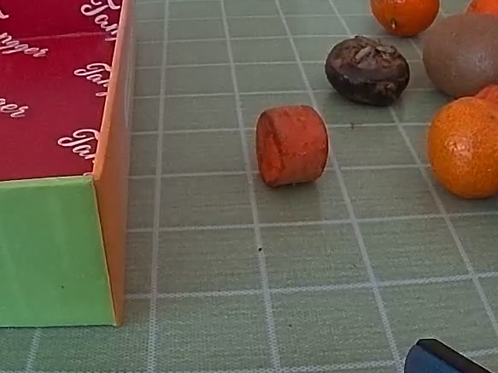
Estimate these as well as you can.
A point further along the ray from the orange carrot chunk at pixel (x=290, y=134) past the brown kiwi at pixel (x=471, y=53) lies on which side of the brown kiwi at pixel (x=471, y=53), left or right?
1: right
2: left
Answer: 1
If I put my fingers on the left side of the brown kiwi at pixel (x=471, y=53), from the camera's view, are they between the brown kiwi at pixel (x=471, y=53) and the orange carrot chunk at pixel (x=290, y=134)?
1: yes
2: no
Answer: 1
